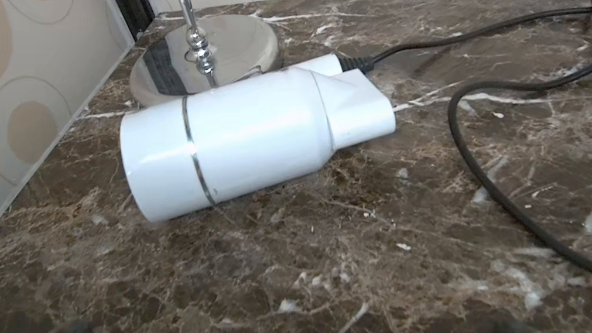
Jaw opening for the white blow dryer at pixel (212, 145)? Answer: 6.1 centimetres
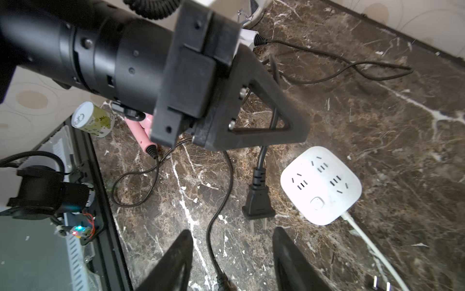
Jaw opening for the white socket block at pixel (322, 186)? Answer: 10.0 centimetres
